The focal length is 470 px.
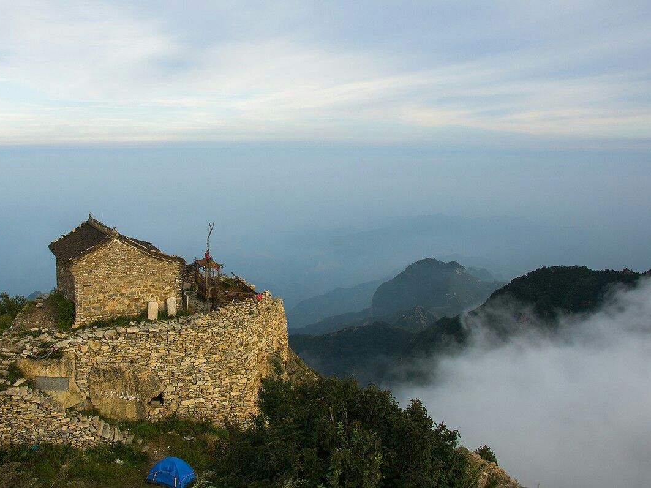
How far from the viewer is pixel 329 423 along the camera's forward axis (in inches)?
395

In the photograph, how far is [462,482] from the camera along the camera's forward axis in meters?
9.75

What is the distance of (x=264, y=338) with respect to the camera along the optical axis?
20696 mm

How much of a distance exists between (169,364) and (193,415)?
2294mm

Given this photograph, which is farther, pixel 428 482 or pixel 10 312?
pixel 10 312

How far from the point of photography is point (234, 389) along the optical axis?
18.7 metres

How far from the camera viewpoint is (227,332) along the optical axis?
18429 millimetres

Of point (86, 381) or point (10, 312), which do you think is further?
point (10, 312)

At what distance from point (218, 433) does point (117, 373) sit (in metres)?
4.37

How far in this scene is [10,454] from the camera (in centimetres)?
1459

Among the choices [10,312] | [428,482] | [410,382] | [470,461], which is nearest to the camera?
[428,482]

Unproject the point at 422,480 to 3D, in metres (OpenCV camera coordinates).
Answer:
(1.87, 4.56, 9.06)

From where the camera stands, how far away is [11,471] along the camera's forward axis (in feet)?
44.7

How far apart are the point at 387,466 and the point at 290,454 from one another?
2.00 metres

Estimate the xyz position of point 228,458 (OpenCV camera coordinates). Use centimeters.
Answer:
(-226, 499, 1083)

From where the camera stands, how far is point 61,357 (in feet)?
52.6

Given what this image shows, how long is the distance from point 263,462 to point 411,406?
3.51 metres

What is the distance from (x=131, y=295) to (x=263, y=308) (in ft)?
17.9

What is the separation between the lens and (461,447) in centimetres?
1249

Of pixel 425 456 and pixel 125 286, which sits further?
pixel 125 286

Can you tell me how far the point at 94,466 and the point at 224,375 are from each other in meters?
5.27

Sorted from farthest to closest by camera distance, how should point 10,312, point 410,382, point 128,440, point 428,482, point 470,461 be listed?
point 410,382
point 10,312
point 128,440
point 470,461
point 428,482

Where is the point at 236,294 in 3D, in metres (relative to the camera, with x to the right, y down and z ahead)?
(-4.02, 2.31, 21.10)
